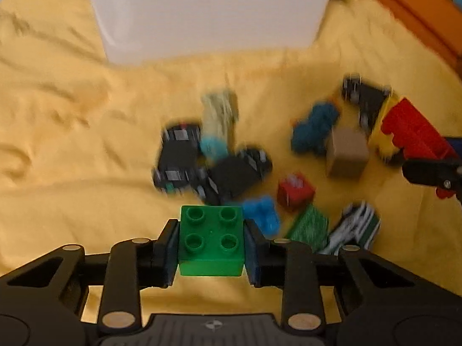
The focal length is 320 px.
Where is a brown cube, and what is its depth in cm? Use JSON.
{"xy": [346, 152], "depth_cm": 22.7}
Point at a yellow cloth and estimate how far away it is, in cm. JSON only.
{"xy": [42, 131], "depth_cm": 25.3}
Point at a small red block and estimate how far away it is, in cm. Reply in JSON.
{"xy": [295, 192], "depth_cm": 21.6}
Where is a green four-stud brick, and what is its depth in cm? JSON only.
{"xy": [210, 238], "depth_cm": 14.0}
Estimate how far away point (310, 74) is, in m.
0.31
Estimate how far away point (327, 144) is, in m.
0.25
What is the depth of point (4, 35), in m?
0.34
